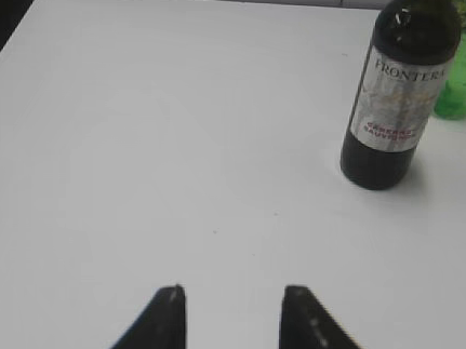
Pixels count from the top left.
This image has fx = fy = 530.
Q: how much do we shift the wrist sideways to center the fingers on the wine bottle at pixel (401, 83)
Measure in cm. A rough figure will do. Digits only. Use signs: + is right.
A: 12
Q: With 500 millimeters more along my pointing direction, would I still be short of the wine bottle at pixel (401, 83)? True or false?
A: False
